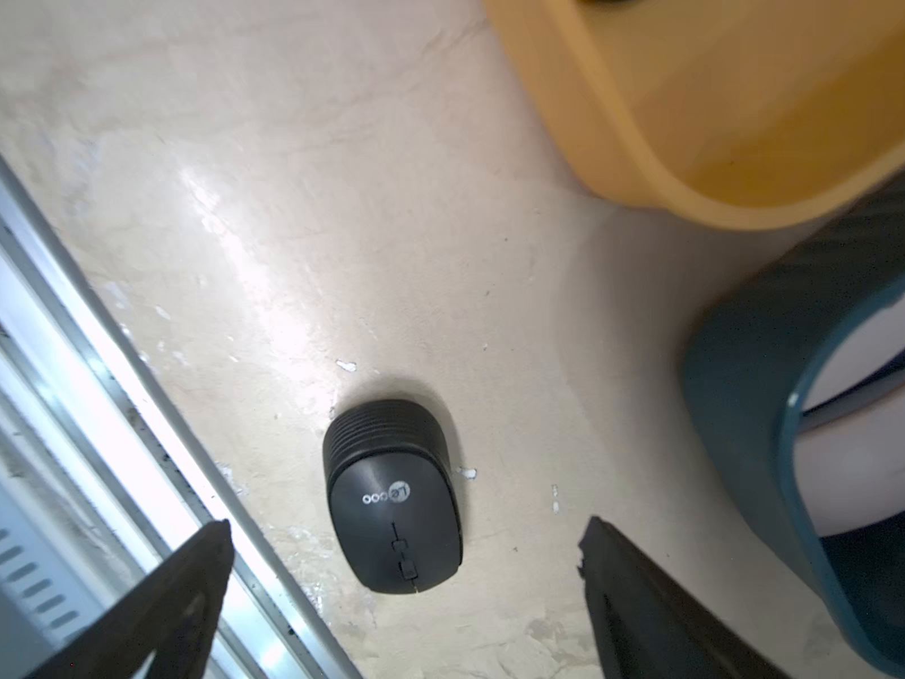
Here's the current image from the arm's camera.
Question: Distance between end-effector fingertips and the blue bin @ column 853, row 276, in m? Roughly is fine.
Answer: 0.16

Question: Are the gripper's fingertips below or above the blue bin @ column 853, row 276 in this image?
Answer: below

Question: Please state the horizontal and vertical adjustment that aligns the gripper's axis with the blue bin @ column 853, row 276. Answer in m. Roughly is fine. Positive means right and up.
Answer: [0.15, 0.05]

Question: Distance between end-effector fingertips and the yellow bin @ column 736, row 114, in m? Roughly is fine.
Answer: 0.21

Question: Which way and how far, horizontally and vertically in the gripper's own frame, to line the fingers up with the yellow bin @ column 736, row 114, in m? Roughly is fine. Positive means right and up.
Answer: [0.14, 0.09]

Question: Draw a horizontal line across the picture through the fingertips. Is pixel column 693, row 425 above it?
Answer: yes

